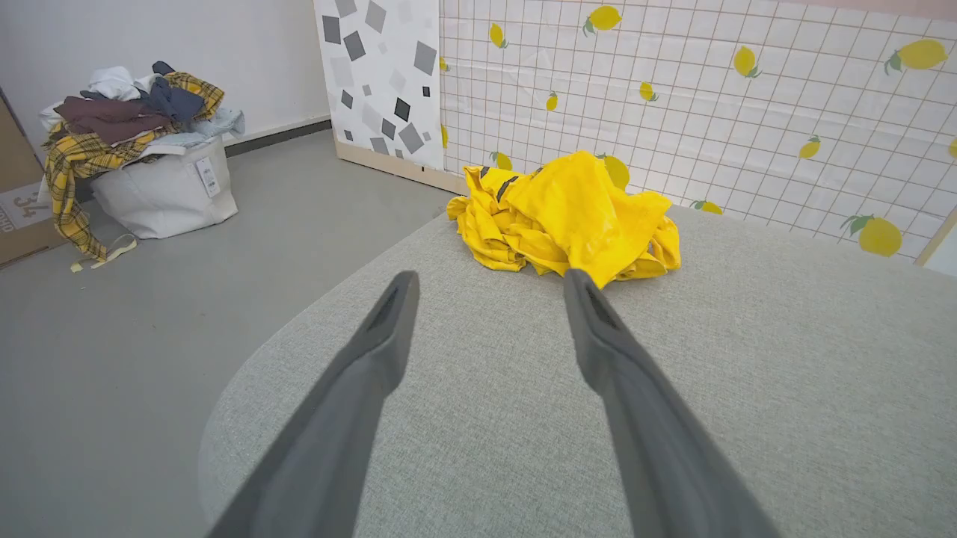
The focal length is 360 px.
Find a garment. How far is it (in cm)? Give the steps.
Location: (553, 217)
Edge pixels: (463, 236), (666, 209)
Size in the image = √((666 - 463)² + (236 - 209)²) = 205 px
Actual size ≈ 18.4 cm
Distance = focal length · actual size / size in the image = 360 · 18.4 / 205 = 32.3 cm
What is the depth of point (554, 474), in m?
0.201
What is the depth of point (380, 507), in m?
0.193
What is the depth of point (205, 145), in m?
1.058
